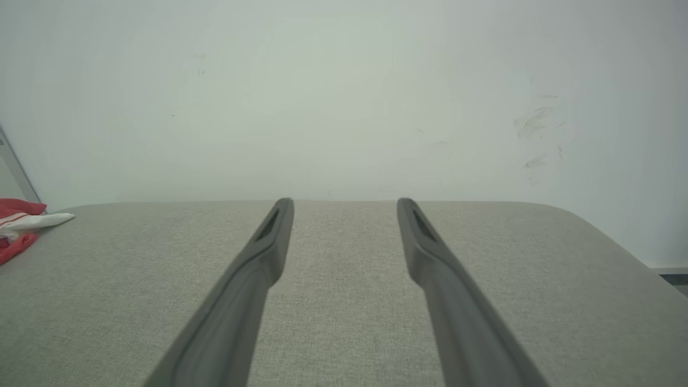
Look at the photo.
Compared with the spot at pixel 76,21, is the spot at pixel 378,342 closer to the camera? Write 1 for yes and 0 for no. 1
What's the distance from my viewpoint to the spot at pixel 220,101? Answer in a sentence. In this image, the depth of the spot at pixel 220,101 is roughly 24.3 inches.
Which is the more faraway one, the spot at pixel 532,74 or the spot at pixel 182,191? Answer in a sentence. As for the spot at pixel 532,74 and the spot at pixel 182,191, the farther away is the spot at pixel 182,191.
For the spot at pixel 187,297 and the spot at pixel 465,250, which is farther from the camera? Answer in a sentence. From the camera's viewpoint, the farther of the spot at pixel 187,297 and the spot at pixel 465,250 is the spot at pixel 465,250.
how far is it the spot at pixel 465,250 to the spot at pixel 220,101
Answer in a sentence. The distance of the spot at pixel 465,250 from the spot at pixel 220,101 is about 23.7 inches.
